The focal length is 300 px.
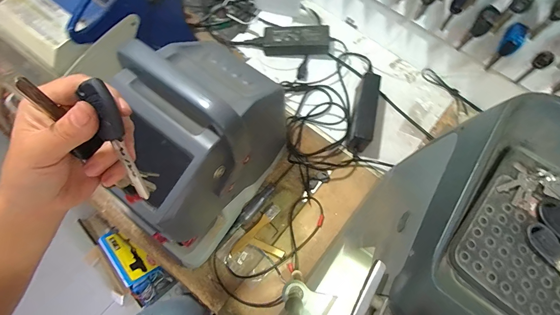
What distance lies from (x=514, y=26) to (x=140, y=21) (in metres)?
0.69

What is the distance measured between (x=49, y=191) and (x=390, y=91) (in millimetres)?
716

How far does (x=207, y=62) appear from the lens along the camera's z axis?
1.600 feet

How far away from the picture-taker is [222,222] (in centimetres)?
58.3

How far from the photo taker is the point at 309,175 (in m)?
0.68

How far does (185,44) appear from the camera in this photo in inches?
18.64

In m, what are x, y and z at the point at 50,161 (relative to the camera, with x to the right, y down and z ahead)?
(-0.144, 0.002, 0.191)

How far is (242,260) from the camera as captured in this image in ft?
1.99

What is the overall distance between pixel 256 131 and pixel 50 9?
1.351 feet

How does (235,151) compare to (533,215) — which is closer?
(533,215)

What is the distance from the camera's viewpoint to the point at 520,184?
0.855 feet

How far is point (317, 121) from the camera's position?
72.4 centimetres

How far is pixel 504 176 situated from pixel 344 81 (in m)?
0.54

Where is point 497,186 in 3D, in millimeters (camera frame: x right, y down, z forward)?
(186, 25, 261)

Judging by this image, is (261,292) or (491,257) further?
(261,292)

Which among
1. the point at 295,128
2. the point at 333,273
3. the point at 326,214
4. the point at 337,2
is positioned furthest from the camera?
the point at 337,2

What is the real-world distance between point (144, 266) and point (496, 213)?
1228mm

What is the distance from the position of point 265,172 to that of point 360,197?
0.21 meters

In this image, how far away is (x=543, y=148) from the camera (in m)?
0.28

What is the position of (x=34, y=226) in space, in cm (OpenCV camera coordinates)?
(-18.9, 5.3, 23.4)

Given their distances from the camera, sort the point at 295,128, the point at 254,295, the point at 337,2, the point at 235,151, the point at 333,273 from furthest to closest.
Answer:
the point at 337,2
the point at 295,128
the point at 254,295
the point at 333,273
the point at 235,151

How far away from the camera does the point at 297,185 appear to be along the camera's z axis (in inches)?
26.18

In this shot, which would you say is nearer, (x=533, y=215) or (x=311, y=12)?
(x=533, y=215)
